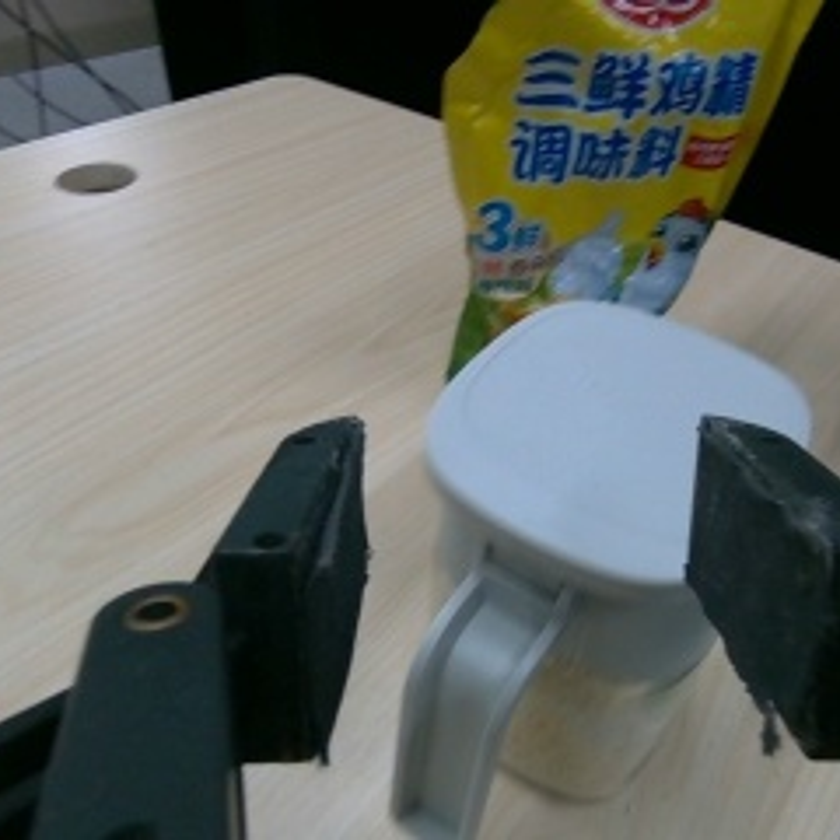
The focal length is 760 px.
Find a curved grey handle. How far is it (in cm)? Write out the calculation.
Location: (502, 621)
Endpoints: (411, 678), (507, 719)
Size in the image = √((507 - 411)² + (719 - 678)²) = 104 px
True size ≈ 2.1 cm
Distance from the camera = focal length × true size / size in the image = 760 × 2.1 / 104 = 15.3 cm
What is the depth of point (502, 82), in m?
0.26
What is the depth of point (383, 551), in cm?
28.2
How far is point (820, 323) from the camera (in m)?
0.43
